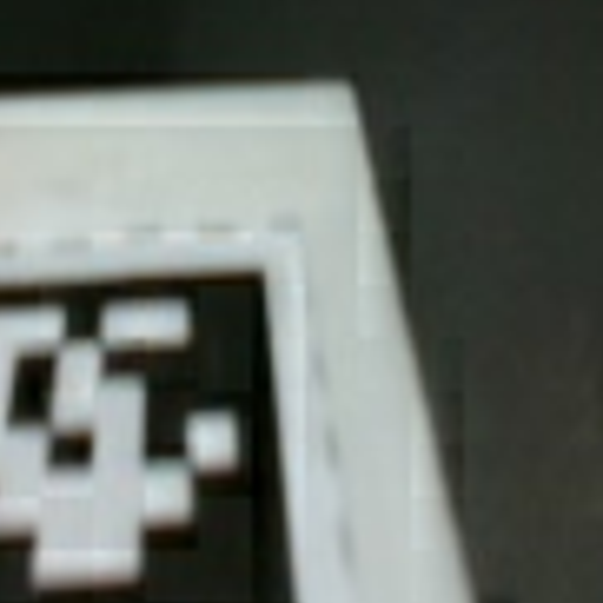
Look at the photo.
### Where along the depth axis is the spot at (447,321), counting from the camera, in centimeters? Leave out the unit.
13.9

### Between the spot at (208,9) and the spot at (593,414), which is at greater depth?
spot at (593,414)

### Can you tell if the spot at (202,76) is more than 8 cm away from the camera?
Yes.

### Distance of the spot at (533,493) from the lens, in centimeters? Leave out the unit.
14.7

### What depth does the camera see the spot at (566,255) at, in centimeters? Leave out the unit.
13.9

